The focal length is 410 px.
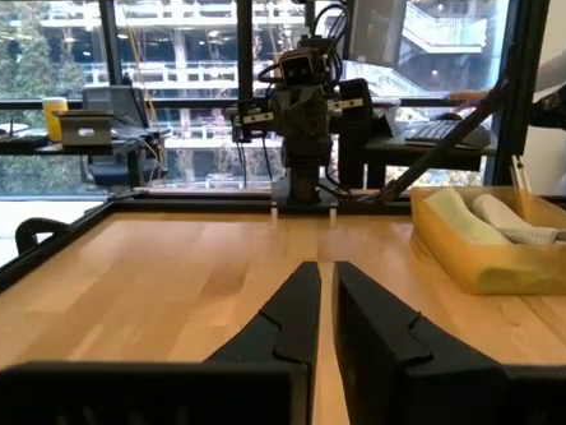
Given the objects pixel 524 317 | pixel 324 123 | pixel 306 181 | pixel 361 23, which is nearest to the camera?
pixel 524 317

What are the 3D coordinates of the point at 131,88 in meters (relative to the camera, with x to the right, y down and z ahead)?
(-1.035, -0.850, 2.840)

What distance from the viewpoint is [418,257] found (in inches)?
22.82

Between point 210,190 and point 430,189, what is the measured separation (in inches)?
17.08

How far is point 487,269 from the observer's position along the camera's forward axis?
0.46m

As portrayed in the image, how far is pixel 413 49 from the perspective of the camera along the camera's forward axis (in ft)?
9.26

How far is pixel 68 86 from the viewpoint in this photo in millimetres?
3026

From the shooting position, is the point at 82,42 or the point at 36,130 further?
the point at 82,42

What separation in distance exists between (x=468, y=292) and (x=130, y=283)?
1.344 feet

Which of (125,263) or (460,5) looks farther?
(460,5)

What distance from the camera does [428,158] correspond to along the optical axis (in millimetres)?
736

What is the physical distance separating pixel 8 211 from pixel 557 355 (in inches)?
154.87

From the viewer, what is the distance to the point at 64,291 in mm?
499

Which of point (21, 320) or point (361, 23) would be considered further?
point (361, 23)

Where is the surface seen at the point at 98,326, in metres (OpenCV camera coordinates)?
(-0.191, 0.118, 0.431)

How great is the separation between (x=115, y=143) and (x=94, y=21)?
138.6cm

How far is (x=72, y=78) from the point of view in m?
3.00

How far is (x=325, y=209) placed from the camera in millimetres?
753

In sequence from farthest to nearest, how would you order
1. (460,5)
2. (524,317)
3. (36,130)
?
(460,5) > (36,130) > (524,317)

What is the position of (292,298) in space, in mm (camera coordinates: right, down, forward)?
(2, 17, 81)

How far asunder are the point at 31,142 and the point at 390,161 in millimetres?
1687

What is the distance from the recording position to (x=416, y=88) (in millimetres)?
2906

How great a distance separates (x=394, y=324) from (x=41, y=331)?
453mm
